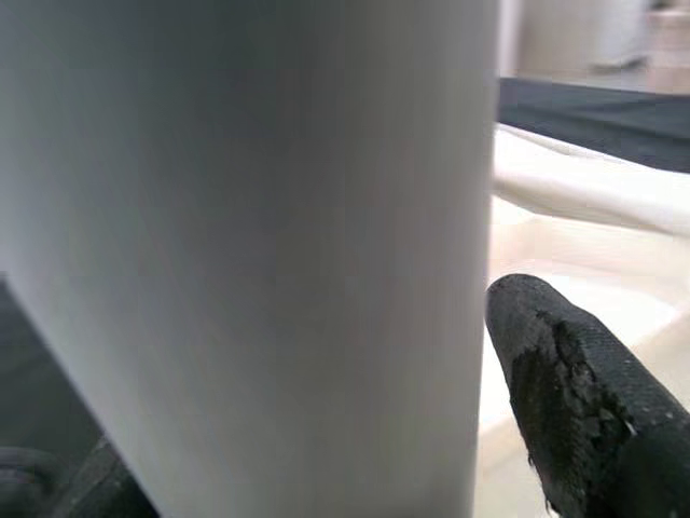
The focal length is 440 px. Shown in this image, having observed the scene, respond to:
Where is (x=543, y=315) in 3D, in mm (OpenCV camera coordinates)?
(34, 10, 74)

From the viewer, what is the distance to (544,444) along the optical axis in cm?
6.8

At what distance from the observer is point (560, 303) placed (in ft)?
0.247

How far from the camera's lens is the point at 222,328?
0.179 ft

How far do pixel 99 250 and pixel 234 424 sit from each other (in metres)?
0.030

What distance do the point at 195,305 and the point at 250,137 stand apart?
0.072 ft

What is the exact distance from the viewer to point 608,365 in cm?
6.3

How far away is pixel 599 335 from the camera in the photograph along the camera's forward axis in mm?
67

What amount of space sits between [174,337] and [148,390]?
0.41 inches

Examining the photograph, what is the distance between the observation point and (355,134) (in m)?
0.048

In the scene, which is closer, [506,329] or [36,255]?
[36,255]

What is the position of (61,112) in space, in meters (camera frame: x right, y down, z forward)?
(-0.028, -0.014, 0.043)

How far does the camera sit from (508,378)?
8.0cm

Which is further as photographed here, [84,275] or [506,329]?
[506,329]

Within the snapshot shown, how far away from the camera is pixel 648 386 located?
60mm

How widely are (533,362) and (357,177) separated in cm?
4.7

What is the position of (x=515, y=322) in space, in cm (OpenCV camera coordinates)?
(3.2, 1.2, 8.0)

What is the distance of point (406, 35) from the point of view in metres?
0.046

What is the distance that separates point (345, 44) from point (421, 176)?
0.060 feet

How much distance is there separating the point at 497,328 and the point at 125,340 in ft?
0.216
